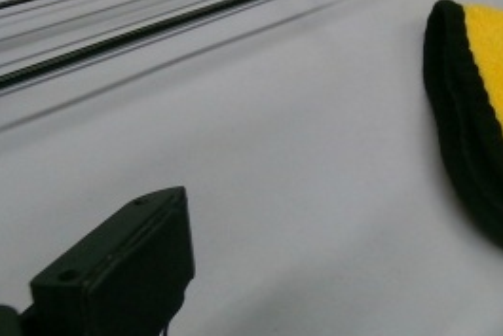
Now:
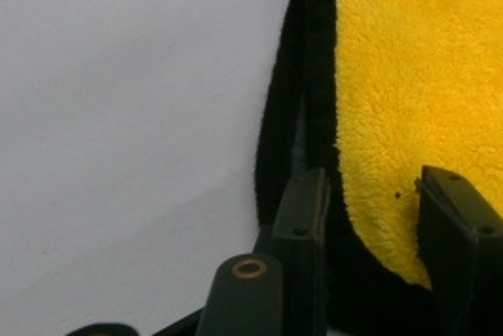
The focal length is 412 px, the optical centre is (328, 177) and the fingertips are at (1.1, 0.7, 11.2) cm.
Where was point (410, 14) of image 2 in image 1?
out of view
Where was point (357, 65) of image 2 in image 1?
[496, 86]
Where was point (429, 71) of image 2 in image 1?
out of view
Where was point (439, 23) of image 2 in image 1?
out of view
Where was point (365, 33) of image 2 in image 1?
[494, 67]
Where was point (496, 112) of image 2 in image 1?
out of view
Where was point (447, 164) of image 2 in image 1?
out of view
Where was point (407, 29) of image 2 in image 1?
out of view
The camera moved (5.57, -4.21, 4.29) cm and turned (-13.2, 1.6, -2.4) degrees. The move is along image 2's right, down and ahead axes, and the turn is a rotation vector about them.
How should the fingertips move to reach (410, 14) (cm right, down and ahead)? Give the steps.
Same point in image 1: out of view, so can't triangulate
Estimated depth: about 12.4 cm
Right of the camera = (x - centre x) * depth / focal length = (410 - 328) * 12.4 / 412 = 2.5 cm
Down from the camera = (y - centre y) * depth / focal length = (14 - 177) * 12.4 / 412 = -4.9 cm
Offset = (right, down, depth) - fingertips = (2.5, -4.9, 12.4) - (1.1, 0.7, 11.2) = (1.4, -5.6, 1.2) cm
Between the fingers? no
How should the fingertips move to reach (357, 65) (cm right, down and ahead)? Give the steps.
Same point in image 1: (496, 86)
Lens distortion: small
Corrected for the turn = (496, 86) rotated by (13.2, -1.6, 2.4) degrees = (502, -11)
Parallax in x = 502 - 357 = 145 px
Pixels from centre = 502 - 328 = 174 px
Depth = (focal length * move right - pixels from centre * move ahead) / parallax = (412 * 5.57 - 174 * 4.29) / 145 = (2294.84 - 746.46) / 145 = 1548.38 / 145 = 10.7 cm
Right of the camera = (x - centre x) * depth / focal length = (357 - 328) * 10.7 / 412 = 0.8 cm
Down from the camera = (y - centre y) * depth / focal length = (65 - 177) * 10.7 / 412 = -2.9 cm
Offset = (right, down, depth) - fingertips = (0.8, -2.9, 10.7) - (1.1, 0.7, 11.2) = (-0.3, -3.6, -0.5) cm
Between the fingers? no
